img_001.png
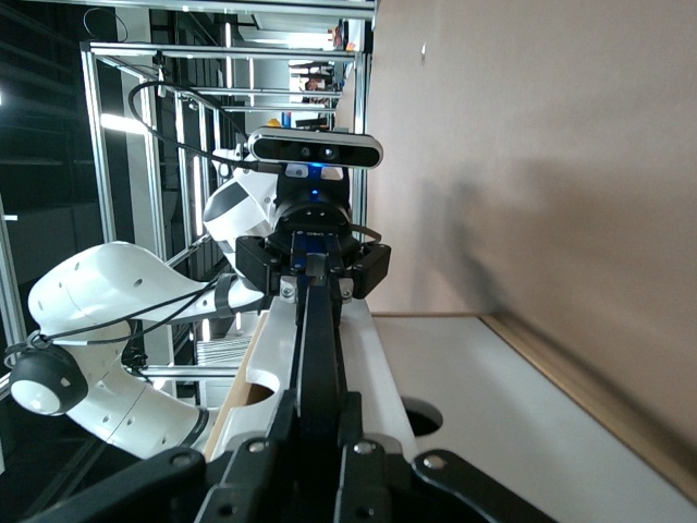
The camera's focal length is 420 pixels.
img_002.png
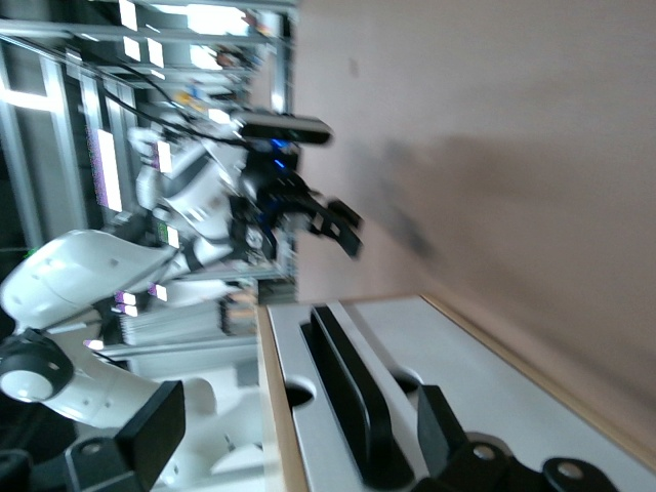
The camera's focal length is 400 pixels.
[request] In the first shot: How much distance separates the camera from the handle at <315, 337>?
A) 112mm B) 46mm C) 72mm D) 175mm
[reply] D
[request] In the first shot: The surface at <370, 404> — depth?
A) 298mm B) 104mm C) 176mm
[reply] C
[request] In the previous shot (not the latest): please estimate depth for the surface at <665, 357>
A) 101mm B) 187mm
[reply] B
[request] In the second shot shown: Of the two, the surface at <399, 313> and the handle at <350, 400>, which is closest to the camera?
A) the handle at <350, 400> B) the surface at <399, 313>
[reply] A
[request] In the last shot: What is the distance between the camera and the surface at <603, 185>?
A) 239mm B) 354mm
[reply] A
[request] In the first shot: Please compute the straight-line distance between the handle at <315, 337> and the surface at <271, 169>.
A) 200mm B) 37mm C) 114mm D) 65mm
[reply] A
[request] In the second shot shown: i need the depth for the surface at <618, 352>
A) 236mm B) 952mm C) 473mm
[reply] A
